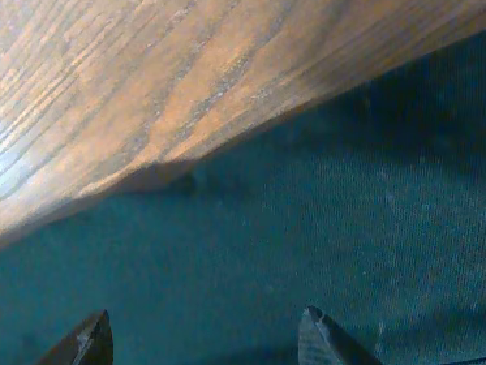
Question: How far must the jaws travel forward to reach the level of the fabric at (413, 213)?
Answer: 7.7 cm.

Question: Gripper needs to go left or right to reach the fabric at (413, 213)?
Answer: Right.

